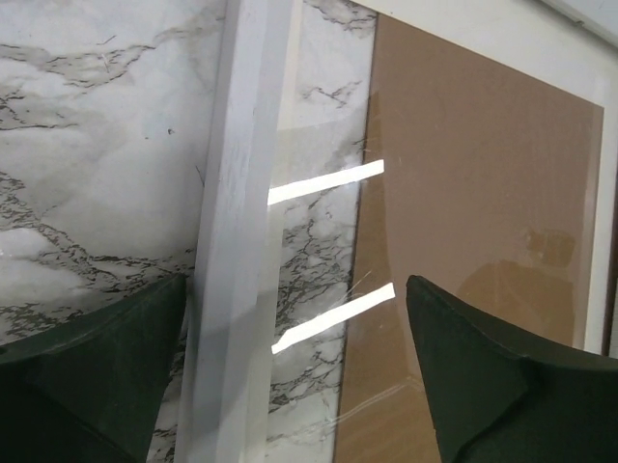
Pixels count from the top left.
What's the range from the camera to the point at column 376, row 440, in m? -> 0.202 metres
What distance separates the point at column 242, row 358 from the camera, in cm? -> 16.5 centimetres
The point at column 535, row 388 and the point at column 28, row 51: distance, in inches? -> 6.8 inches
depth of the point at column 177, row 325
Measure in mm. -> 140 millimetres
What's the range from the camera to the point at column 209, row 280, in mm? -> 156 millimetres
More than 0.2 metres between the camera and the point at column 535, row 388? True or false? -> false
